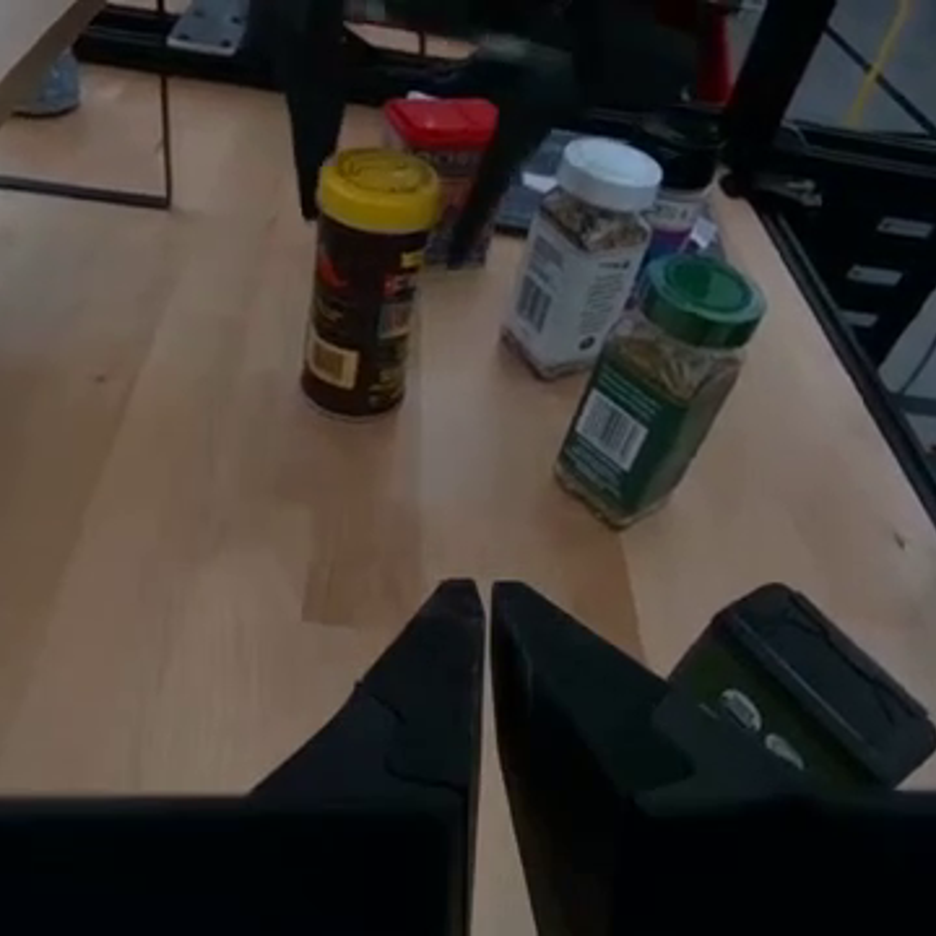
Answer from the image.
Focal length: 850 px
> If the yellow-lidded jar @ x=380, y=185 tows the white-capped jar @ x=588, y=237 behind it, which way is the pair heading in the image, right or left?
left
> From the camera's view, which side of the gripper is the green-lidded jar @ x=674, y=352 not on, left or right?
left
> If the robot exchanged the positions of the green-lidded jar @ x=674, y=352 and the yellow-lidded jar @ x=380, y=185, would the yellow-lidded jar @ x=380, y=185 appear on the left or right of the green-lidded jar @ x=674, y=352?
right
